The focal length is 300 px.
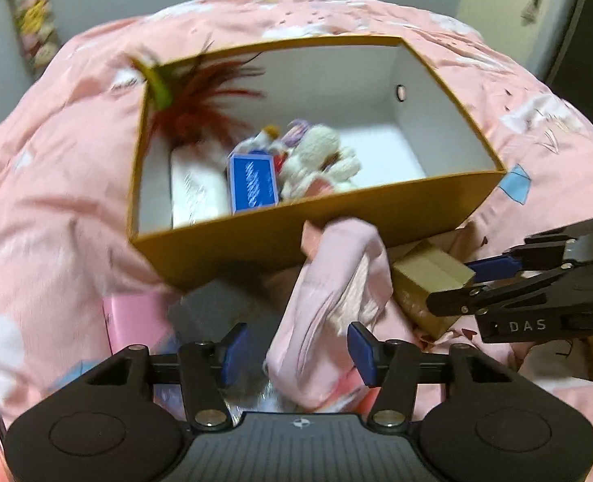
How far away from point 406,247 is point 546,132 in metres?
0.23

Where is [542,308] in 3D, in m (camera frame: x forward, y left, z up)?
(0.104, -0.114, -0.029)

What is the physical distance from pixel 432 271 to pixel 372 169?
0.16 m

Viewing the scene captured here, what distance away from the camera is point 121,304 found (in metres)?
0.21

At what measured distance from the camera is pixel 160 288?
24.6 centimetres

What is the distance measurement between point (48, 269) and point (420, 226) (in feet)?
1.02

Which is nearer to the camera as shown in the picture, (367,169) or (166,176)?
(166,176)

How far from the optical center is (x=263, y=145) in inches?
11.21

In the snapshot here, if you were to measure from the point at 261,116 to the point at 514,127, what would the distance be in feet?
1.16

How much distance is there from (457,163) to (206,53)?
284 mm

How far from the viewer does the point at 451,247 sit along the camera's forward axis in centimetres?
28.4

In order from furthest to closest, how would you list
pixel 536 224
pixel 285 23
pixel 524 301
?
pixel 285 23 → pixel 536 224 → pixel 524 301

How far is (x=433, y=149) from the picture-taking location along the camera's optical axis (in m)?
0.31

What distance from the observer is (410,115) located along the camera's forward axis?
13.20 inches

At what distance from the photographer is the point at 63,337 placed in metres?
0.15

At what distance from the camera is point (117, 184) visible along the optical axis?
245 mm

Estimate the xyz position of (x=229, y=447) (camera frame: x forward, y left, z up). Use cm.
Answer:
(4.9, 1.4, -4.1)

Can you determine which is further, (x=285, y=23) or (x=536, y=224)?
(x=285, y=23)

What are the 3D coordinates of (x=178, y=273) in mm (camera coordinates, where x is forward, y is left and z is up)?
(229, 95, -25)

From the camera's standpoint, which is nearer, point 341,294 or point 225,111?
point 341,294

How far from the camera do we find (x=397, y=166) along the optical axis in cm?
33.9

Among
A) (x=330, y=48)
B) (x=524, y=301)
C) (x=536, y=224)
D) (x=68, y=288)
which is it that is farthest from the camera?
(x=330, y=48)

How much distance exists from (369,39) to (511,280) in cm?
29.4
